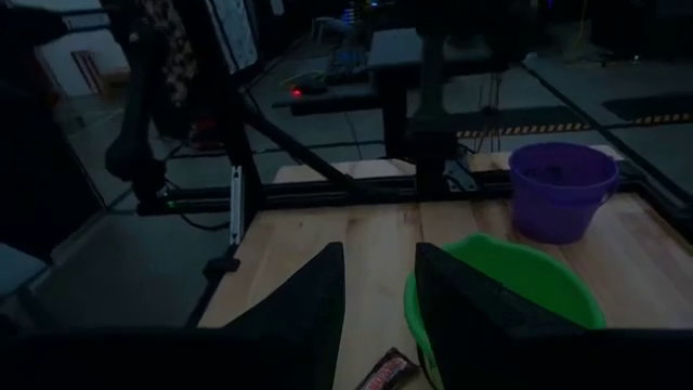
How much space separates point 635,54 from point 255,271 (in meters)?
4.916

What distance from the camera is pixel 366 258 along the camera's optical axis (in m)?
0.580

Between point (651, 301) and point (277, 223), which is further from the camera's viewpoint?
point (277, 223)

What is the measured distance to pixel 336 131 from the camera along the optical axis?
3.110 meters

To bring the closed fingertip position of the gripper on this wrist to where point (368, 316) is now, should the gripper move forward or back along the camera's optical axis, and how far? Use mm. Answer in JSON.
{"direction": "forward", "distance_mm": 374}

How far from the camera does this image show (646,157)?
2.236 meters

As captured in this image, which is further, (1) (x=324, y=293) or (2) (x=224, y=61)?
(2) (x=224, y=61)

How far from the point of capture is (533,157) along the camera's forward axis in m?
0.597

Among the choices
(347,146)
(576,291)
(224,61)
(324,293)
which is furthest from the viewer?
(347,146)

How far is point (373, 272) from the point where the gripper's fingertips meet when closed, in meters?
0.455

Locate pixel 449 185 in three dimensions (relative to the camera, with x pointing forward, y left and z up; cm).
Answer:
(68.0, -19.6, 2.1)

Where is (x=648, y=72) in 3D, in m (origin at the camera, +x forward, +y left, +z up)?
(3.425, -2.950, 1.229)

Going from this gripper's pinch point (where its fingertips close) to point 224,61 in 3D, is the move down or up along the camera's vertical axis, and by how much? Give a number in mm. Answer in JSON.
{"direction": "up", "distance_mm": 243}

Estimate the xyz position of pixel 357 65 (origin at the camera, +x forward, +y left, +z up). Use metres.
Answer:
(1.240, -0.032, 0.464)

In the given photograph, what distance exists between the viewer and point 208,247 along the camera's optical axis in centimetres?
69.2

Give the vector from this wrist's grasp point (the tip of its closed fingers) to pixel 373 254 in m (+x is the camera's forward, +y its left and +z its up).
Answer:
(0.479, -0.030, -0.077)

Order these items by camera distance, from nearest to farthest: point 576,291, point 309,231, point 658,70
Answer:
point 576,291, point 309,231, point 658,70

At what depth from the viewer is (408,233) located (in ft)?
2.027

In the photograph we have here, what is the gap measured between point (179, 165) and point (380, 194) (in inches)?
111.27

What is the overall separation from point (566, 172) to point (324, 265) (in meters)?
0.630

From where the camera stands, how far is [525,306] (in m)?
0.066

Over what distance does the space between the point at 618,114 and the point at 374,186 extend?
2.992 m

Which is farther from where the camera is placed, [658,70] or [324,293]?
[658,70]

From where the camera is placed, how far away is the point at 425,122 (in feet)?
1.961

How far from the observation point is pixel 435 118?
1.952ft

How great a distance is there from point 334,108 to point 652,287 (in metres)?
0.899

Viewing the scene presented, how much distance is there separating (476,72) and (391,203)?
57.7 centimetres
